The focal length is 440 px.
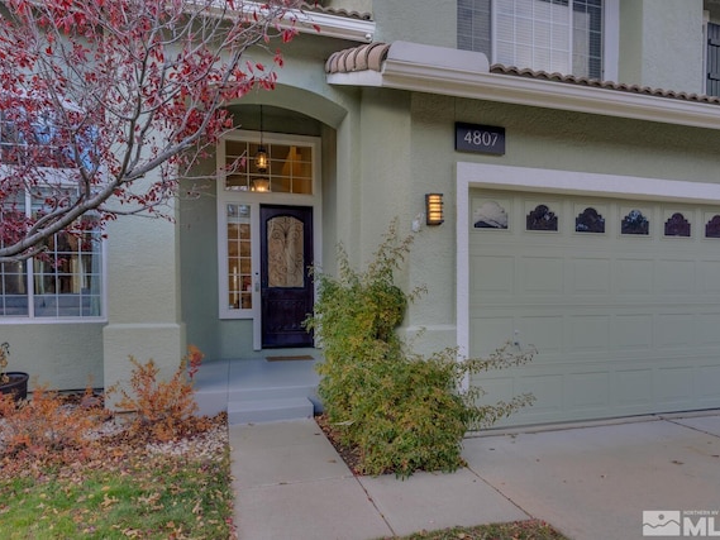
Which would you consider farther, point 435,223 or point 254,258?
point 254,258

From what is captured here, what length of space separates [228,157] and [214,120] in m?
3.66

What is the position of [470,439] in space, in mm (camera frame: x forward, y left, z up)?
(4839, -1185, -1832)

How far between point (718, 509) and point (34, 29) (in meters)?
6.24

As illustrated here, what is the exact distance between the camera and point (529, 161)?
16.9 ft

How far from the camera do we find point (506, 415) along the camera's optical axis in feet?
15.5

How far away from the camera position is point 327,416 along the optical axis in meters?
5.10

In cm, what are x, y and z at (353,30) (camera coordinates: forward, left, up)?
(521, 8, 281)

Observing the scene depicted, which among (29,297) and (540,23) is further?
(540,23)

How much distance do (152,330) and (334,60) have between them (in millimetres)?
3710

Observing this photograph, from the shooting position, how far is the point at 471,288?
5.09m

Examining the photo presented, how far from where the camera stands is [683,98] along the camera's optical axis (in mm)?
5199

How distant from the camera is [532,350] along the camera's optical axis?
208 inches

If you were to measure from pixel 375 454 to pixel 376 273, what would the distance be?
74.6 inches

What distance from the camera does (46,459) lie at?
12.9 feet

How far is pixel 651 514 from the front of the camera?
3.44 m

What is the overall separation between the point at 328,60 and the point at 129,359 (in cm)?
414

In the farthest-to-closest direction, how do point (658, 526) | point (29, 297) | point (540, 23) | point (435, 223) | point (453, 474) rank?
point (540, 23), point (29, 297), point (435, 223), point (453, 474), point (658, 526)

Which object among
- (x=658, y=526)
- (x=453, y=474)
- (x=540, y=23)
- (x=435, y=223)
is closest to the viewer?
(x=658, y=526)

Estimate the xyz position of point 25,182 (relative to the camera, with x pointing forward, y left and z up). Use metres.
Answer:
(3.70, 2.87, 0.75)

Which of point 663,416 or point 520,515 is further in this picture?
point 663,416

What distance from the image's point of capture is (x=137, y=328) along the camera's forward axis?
4963 millimetres

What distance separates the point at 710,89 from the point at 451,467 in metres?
7.82
